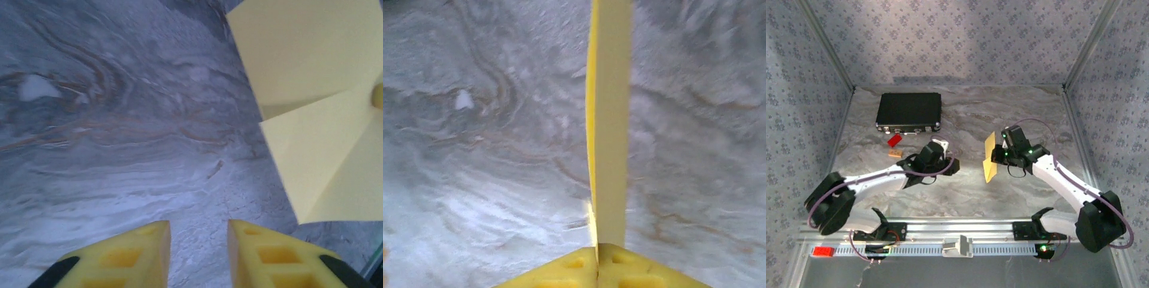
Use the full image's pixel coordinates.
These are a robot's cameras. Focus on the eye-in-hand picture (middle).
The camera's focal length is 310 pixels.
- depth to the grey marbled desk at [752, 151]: 16.5 cm
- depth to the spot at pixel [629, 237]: 20.1 cm
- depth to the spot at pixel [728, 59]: 17.1 cm
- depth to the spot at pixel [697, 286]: 6.5 cm
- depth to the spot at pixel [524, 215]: 24.4 cm
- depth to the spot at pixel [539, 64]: 23.6 cm
